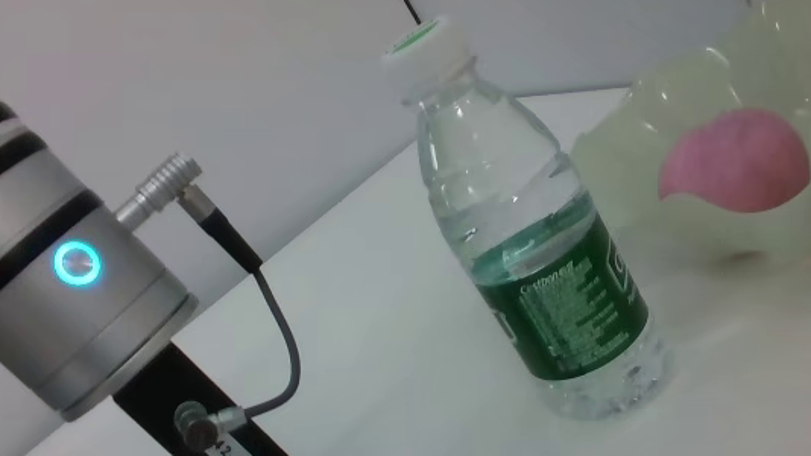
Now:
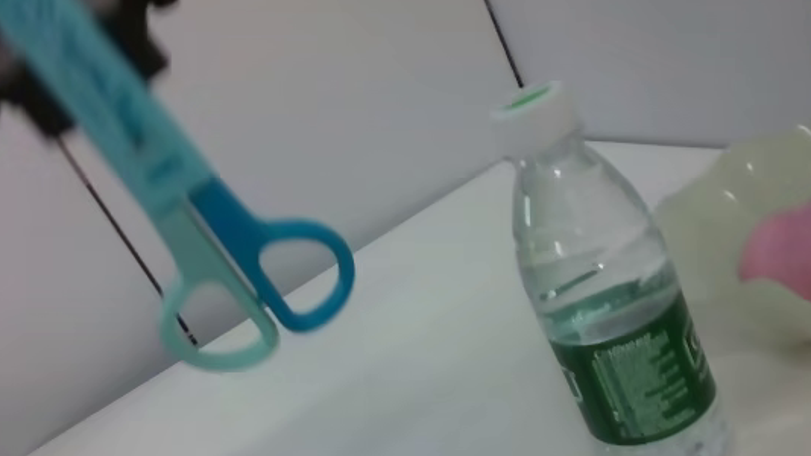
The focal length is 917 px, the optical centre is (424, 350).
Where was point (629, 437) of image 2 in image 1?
[567, 369]
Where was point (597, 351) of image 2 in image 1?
[523, 287]
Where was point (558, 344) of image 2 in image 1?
[484, 286]
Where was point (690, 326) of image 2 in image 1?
[612, 249]
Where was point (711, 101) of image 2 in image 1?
[620, 38]
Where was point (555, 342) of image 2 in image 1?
[481, 285]
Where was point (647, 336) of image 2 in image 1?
[570, 265]
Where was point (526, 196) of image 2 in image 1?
[430, 140]
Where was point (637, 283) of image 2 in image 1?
[554, 214]
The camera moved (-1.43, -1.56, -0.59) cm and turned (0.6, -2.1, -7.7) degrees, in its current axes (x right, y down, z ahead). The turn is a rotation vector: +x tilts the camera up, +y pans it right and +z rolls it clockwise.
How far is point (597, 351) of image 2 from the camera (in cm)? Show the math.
In image 1: (523, 287)
Lens distortion: small
Without the rotation = (523, 287) rotated by (-0.6, 2.1, 7.7) degrees = (564, 312)
Shift in y = 312 - 351 = -39 px
Pixels from centre = 312 - 350 = -38 px
Depth = (focal length · move down - pixels from centre · move ahead) / shift = (917 · (-1.56) - (-38) · (-0.59)) / (-39) = (-1430.52 - 22.42) / (-39) = -1452.94 / (-39) = 37.3 cm
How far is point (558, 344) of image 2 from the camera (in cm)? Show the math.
In image 1: (484, 286)
Lens distortion: small
Without the rotation = (484, 286) rotated by (-0.6, 2.1, 7.7) degrees = (525, 306)
Shift in y = 306 - 344 = -38 px
Pixels from centre = 306 - 350 = -44 px
Depth = (focal length · move down - pixels from centre · move ahead) / shift = (917 · (-1.56) - (-44) · (-0.59)) / (-38) = (-1430.52 - 25.96) / (-38) = -1456.48 / (-38) = 38.3 cm
